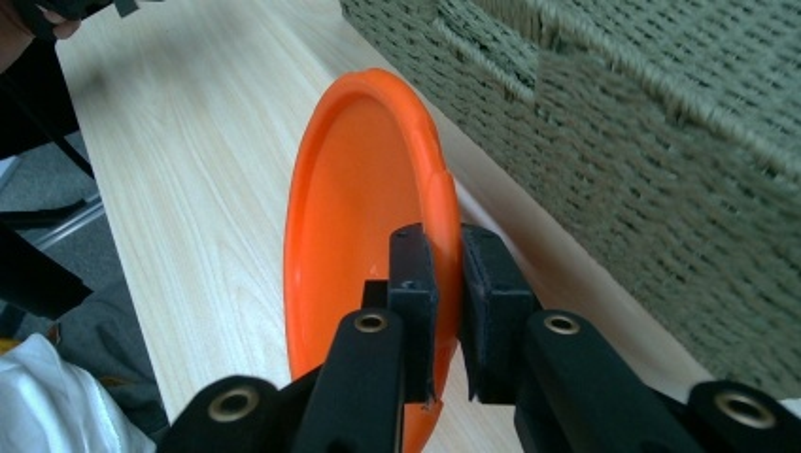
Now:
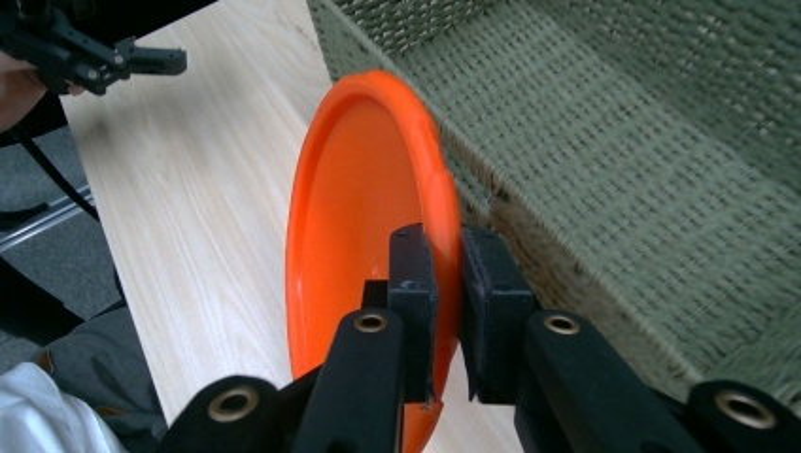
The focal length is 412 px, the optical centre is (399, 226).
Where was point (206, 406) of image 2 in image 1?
on the gripper
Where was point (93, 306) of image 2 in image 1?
hidden
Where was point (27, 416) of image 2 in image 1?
[21, 382]
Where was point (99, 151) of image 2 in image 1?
[94, 105]
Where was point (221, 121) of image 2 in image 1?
[221, 60]
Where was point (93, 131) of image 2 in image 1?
[89, 84]
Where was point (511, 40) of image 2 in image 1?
out of view
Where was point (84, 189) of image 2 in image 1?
hidden
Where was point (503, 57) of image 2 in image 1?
out of view
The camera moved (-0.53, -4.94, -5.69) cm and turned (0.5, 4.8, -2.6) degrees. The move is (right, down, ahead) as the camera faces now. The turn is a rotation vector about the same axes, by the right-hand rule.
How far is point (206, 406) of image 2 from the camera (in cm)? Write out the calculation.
Match in image 1: it moves with the camera, so can't triangulate
Estimated depth ~ 5.4 cm
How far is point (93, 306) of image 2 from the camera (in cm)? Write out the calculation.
Match in image 1: hidden, so can't triangulate
Estimated depth ~ 108.4 cm
